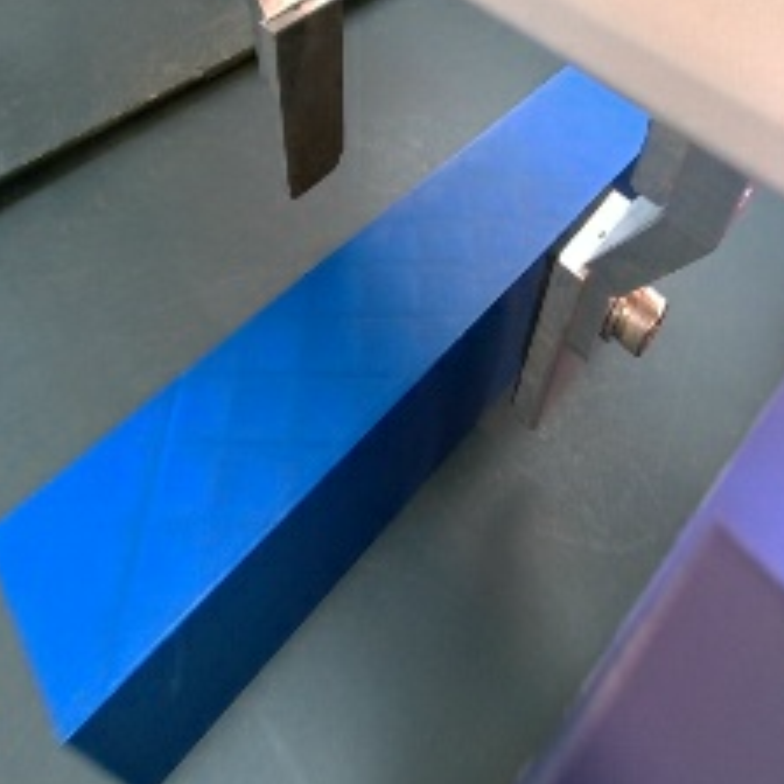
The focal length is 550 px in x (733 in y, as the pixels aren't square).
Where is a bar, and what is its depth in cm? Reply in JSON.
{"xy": [327, 449], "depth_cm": 10.9}
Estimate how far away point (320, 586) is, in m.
0.13
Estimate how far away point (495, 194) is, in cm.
14.8
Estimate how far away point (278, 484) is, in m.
0.10
